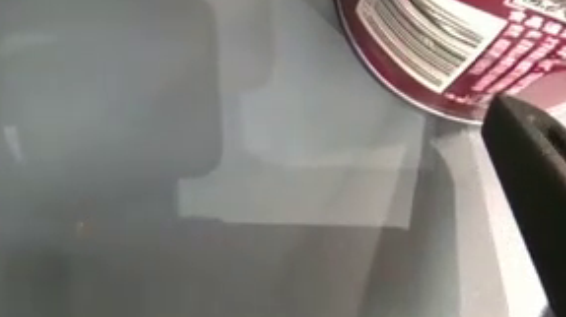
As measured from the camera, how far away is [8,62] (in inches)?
5.76

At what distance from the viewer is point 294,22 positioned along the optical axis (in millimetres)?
149

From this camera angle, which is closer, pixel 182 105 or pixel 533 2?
pixel 533 2

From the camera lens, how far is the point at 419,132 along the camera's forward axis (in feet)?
0.475

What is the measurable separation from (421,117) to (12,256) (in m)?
0.095

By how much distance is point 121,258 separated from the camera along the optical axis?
0.138 metres

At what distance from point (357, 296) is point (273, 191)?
28 millimetres

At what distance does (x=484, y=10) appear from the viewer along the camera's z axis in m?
0.103

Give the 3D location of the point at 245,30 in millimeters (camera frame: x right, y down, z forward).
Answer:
(-9, -29, 149)

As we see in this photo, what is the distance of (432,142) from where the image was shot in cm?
14.4

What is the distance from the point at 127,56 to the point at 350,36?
51 mm

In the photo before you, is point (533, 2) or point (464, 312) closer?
point (533, 2)

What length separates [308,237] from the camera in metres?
0.140

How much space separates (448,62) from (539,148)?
0.023 meters

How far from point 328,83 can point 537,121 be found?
0.044m

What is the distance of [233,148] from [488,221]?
5.5 centimetres

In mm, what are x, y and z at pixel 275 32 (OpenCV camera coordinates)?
(-3, -29, 149)

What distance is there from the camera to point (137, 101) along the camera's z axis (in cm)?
14.5

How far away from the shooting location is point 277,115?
14.5 cm

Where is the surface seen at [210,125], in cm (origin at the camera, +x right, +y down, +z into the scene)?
(-1.7, -0.7, 14.4)
